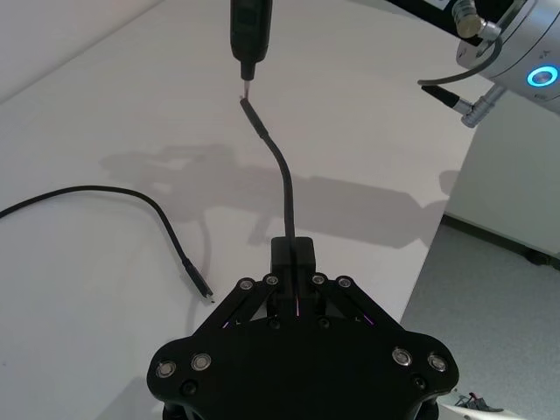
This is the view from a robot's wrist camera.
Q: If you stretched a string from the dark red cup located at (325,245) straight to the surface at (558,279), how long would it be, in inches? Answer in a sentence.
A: There isn't a dark red cup in this view.
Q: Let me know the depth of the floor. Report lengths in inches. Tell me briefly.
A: 38.1in or so.
